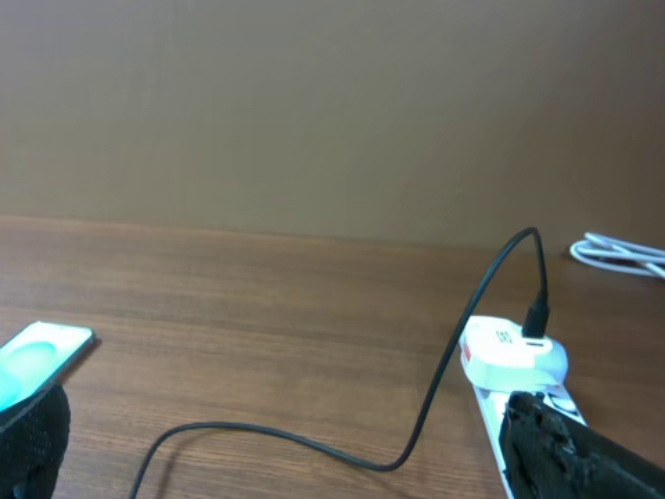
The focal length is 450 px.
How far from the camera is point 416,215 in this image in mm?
634

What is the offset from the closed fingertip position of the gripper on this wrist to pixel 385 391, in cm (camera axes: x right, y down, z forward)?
(5.2, 8.1, 27.7)

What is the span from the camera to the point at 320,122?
1.903ft

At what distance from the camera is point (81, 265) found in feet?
1.71

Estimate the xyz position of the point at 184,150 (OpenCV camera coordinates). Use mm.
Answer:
(-202, -136, 598)

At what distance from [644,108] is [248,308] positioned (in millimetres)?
521

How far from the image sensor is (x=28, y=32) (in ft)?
1.74

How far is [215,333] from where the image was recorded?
42.2cm

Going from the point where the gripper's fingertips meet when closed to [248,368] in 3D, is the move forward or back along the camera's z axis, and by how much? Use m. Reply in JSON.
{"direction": "forward", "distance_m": 0.287}

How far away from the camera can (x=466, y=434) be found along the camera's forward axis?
33.9cm

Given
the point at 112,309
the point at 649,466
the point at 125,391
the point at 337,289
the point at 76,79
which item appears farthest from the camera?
the point at 76,79

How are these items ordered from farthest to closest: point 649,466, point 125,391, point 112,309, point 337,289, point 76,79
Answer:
point 76,79, point 337,289, point 112,309, point 125,391, point 649,466

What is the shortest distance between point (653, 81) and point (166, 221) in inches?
25.15

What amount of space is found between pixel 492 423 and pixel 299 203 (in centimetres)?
38.4

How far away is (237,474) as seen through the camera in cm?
28.7

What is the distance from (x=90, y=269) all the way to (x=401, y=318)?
0.36 m

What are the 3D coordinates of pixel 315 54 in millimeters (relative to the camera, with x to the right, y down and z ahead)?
(-22, -236, 544)

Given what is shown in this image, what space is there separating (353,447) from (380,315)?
0.18 m

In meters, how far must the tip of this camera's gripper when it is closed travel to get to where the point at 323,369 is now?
0.30

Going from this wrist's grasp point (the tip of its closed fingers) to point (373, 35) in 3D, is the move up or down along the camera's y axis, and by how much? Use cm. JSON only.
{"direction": "up", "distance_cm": 28.7}

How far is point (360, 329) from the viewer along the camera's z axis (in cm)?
44.9

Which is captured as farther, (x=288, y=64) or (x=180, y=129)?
(x=180, y=129)

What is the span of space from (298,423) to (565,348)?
10.92 inches

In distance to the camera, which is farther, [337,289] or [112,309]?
[337,289]

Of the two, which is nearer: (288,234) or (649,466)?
(649,466)

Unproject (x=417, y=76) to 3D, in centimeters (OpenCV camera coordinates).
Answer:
(10.2, -20.9, 55.5)

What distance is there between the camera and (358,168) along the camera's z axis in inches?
23.85
